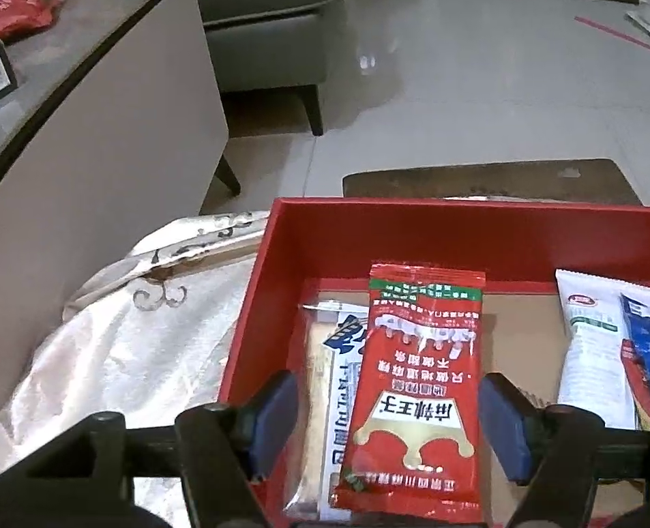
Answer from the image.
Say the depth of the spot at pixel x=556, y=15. The camera is 131 centimeters from the spot at pixel x=556, y=15.
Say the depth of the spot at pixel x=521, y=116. The camera is 93 centimeters from the spot at pixel x=521, y=116.
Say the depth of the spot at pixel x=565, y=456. The camera is 8 centimeters from the spot at pixel x=565, y=456.
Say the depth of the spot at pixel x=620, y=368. The camera is 23 centimeters from the spot at pixel x=620, y=368.
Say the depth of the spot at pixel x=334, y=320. The camera is 28 centimeters from the spot at pixel x=334, y=320.
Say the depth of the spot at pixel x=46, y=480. The camera is 7 centimeters from the spot at pixel x=46, y=480.
